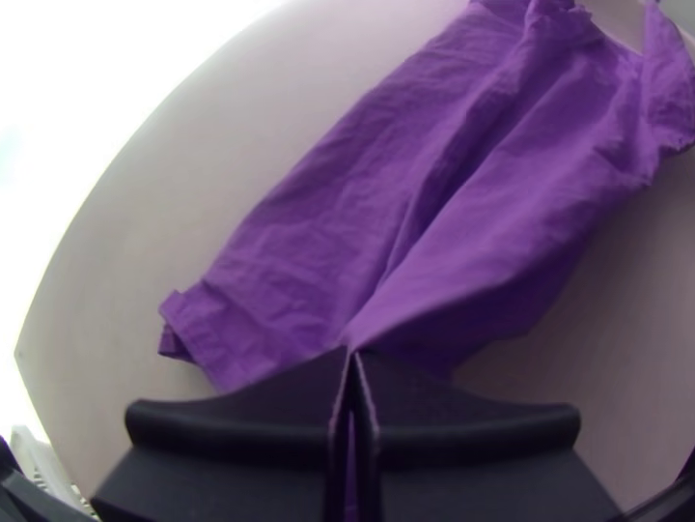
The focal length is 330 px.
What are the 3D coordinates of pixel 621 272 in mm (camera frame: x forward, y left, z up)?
(190, -208, -7)

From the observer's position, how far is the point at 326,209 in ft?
0.76

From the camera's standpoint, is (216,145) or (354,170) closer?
(354,170)

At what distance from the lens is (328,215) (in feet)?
0.76

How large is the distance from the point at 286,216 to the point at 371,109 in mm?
113

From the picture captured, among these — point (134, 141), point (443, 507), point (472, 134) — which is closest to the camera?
point (443, 507)

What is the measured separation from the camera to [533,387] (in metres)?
0.18

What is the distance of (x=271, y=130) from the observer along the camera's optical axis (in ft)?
0.92

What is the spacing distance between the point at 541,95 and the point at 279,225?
0.788 feet

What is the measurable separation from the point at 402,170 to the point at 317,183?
6.3 centimetres

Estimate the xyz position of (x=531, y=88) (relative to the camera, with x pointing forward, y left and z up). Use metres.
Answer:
(0.226, -0.157, 0.148)

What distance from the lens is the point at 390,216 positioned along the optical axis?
220mm

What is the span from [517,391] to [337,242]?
15.5cm

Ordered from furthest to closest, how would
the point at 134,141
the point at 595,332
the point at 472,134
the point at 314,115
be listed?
the point at 134,141
the point at 314,115
the point at 472,134
the point at 595,332

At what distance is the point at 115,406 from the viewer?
0.22m

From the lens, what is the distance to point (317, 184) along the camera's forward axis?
0.24 meters

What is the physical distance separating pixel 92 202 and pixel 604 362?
518mm

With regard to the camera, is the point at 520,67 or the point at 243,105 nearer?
the point at 520,67

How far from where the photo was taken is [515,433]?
37 millimetres

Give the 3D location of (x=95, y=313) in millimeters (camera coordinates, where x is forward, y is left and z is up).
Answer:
(254, 247, -50)

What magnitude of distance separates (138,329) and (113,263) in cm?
8.0

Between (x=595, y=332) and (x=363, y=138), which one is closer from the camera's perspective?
(x=595, y=332)

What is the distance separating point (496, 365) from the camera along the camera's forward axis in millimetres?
190
